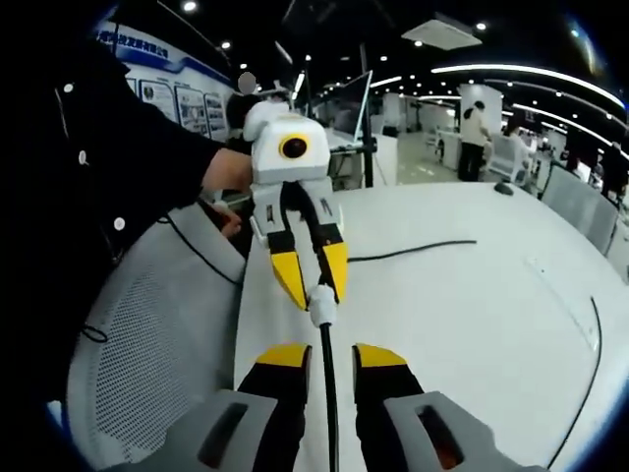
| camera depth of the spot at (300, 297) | 15.6 centimetres. |
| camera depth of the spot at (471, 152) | 256.6 centimetres. |
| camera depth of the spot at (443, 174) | 316.5 centimetres. |
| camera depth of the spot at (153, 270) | 19.2 centimetres. |
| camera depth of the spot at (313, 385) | 19.0 centimetres. |
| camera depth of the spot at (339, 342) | 23.6 centimetres. |
